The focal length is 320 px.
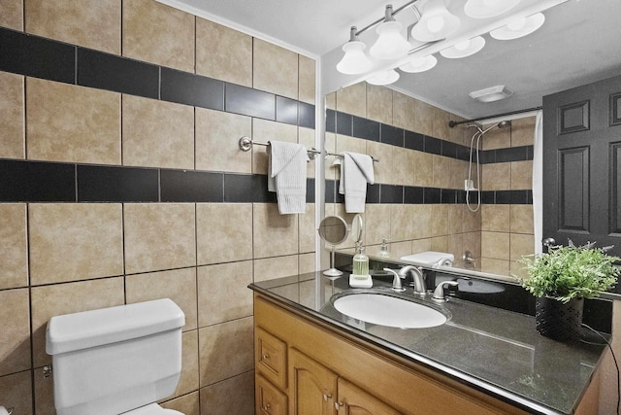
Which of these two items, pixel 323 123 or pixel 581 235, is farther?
pixel 323 123

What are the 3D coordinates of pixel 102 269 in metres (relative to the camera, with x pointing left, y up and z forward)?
(0.82, -0.24, 1.26)

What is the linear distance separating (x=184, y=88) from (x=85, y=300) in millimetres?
959

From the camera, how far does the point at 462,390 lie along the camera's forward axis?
2.49 feet

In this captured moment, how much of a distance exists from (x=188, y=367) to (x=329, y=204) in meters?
1.08

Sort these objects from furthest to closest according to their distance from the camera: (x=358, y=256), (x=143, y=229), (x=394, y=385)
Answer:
(x=358, y=256), (x=143, y=229), (x=394, y=385)

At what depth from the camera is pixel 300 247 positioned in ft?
6.01

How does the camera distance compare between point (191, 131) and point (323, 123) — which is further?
point (323, 123)

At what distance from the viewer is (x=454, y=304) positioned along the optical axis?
1266 mm

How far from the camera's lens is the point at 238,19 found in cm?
154

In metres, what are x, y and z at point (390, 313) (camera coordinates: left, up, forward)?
(-0.34, -0.46, 1.38)

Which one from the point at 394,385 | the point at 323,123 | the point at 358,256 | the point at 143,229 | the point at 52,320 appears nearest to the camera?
the point at 394,385

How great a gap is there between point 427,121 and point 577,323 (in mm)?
944

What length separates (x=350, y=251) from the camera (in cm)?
183

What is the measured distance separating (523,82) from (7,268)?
1.93 m

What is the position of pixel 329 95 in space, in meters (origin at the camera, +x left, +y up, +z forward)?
(-0.11, 0.65, 1.88)

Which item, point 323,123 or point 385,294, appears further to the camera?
point 323,123

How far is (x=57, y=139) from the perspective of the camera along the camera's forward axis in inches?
45.9

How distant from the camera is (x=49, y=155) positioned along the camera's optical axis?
1.15m

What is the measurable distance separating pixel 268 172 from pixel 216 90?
456mm

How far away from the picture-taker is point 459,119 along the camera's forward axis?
1.34m

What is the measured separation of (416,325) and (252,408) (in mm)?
1002

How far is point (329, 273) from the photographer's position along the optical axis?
1.75m
